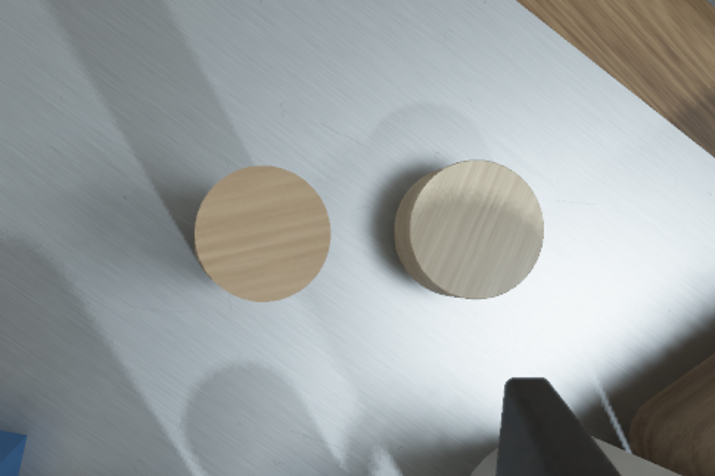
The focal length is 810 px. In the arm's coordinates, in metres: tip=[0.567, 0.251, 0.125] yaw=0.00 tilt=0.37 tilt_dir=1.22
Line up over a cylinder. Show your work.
Cylinder: at (261, 233)
Going straight down, the gripper lands at: (205, 330)
Gap right in the image ≈ 0.013 m
Gap up in the image ≈ 0.031 m
Image right, in the arm's axes = (cos(yaw), sin(yaw)) = (cos(0.00), sin(0.00)) = (1.000, 0.000)
Image up, in the arm's axes = (-sin(yaw), cos(yaw)) = (0.000, 1.000)
Move = gap right * image right + gap up * image up = 0.013 * (1.000, 0.000) + 0.031 * (0.000, 1.000) = (0.013, 0.031) m
Target = tip + move = (0.567, 0.251) + (0.013, 0.031) = (0.580, 0.282) m
Distance to move = sqrt(0.013^2 + 0.031^2) = 0.034 m
Lined up to begin with (within 0.02 m)? 0.034 >= 0.02, so no
